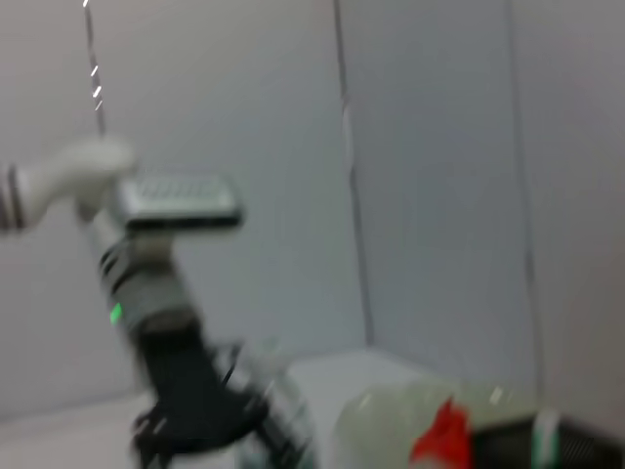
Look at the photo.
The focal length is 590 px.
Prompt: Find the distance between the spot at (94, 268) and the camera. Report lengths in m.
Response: About 0.868 m.

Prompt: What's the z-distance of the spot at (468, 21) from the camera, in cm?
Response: About 73.4 cm.

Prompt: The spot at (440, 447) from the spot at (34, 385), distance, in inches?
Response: About 23.7 in.

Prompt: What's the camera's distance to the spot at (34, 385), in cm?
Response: About 84.3 cm.

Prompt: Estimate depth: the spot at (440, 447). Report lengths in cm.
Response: About 52.0 cm.

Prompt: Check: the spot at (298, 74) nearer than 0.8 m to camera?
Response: Nope.

